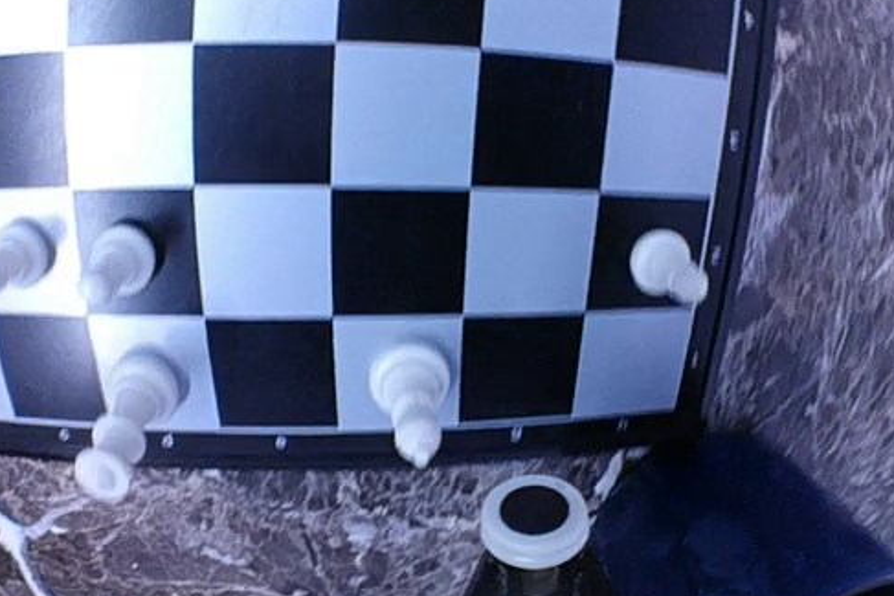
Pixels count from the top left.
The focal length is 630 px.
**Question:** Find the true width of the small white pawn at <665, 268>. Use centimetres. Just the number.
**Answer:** 1.6

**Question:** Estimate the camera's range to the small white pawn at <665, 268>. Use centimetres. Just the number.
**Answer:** 15.5

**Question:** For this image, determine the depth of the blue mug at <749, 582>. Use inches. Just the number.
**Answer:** 5.6

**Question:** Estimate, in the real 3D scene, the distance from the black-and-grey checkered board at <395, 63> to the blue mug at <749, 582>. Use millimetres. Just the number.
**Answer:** 153

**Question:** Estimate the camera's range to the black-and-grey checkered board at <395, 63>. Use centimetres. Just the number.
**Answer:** 12.9

